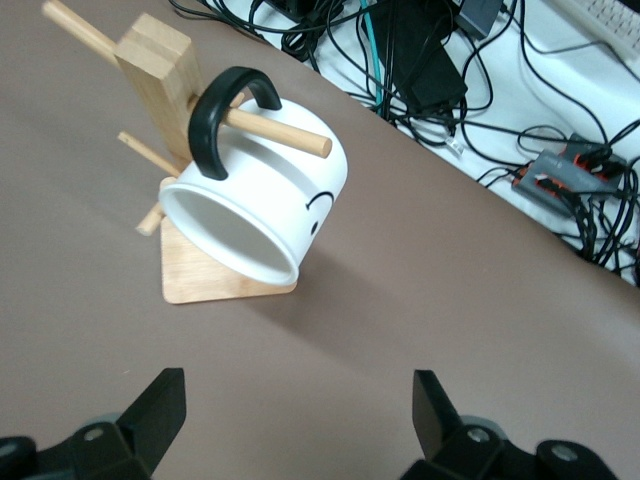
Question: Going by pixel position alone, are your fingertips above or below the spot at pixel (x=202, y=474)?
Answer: Above.

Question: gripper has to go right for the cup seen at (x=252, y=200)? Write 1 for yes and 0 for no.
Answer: 0

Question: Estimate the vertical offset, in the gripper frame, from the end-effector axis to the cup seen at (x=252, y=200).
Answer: 8.1 centimetres up.

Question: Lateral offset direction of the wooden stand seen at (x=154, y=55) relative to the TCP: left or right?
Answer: Left.

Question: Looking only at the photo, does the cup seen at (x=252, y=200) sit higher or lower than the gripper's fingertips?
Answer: Higher.

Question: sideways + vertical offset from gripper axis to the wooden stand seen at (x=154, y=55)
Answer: 6.3 centimetres to the left, then 14.3 centimetres up.

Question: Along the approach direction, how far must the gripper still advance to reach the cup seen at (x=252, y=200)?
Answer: 4.5 centimetres.

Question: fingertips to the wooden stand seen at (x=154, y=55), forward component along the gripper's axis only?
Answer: 1.4 centimetres.

